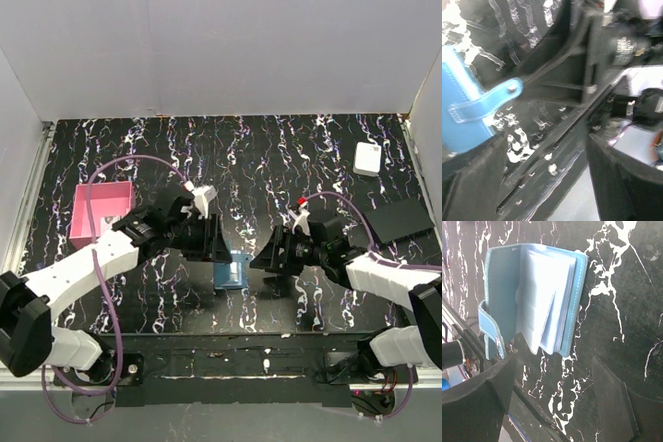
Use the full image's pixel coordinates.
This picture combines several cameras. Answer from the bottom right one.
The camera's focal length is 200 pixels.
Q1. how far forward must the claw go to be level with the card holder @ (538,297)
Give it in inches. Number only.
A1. 3

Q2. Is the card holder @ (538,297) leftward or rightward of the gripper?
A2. left

